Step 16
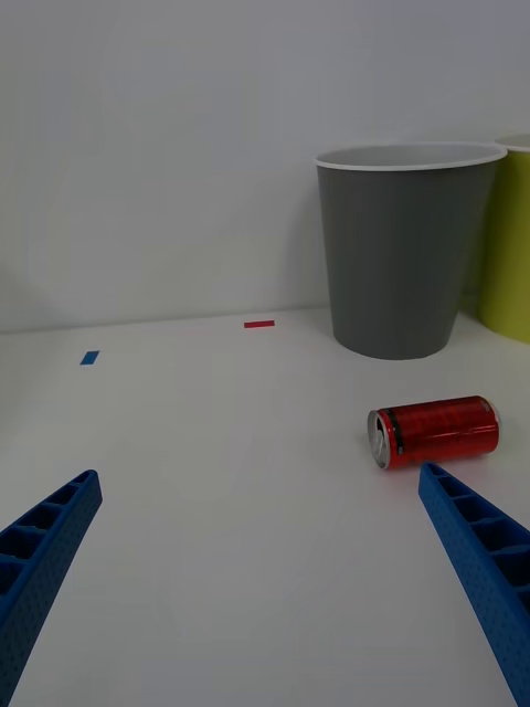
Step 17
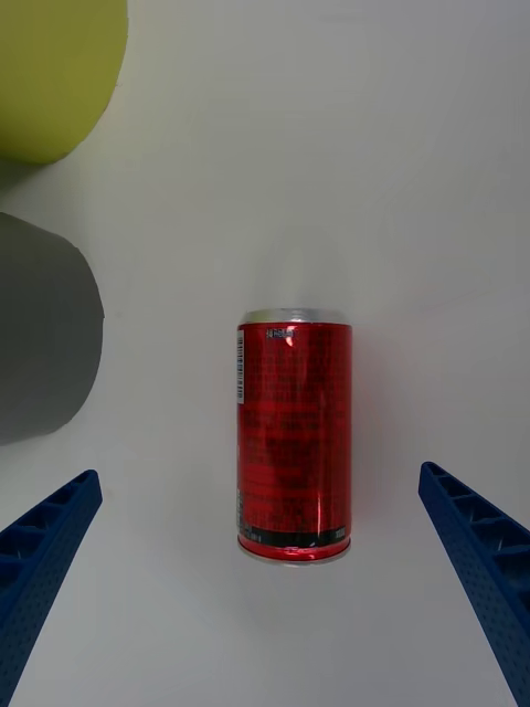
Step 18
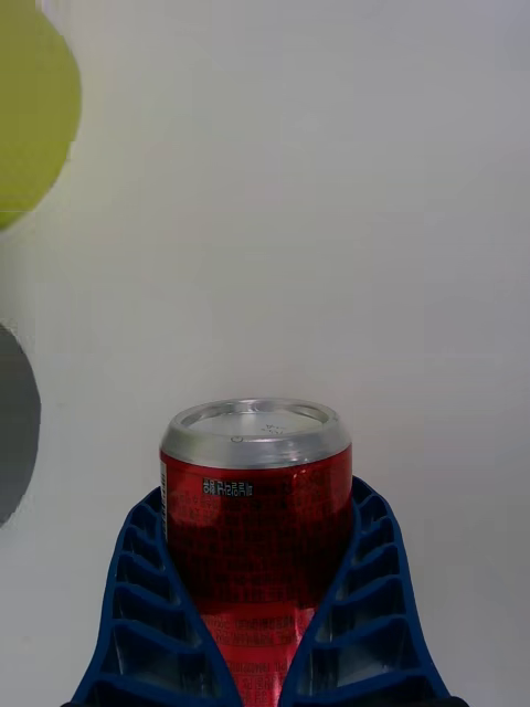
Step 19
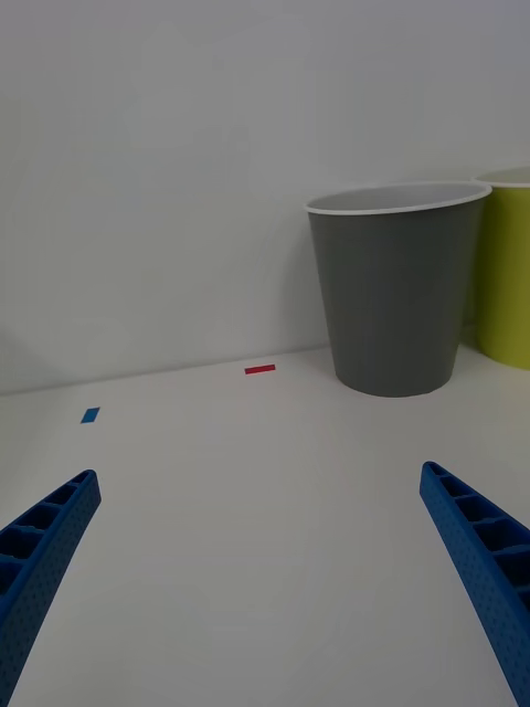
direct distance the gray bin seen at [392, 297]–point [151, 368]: 38.6 cm
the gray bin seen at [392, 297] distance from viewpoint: 46.8 cm
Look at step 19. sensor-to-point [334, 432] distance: 48.8 cm
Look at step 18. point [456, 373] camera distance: 18.2 cm
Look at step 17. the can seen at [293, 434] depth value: 17.4 cm
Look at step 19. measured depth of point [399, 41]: 52.5 cm
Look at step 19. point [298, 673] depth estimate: 26.7 cm
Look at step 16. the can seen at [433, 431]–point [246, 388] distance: 22.1 cm
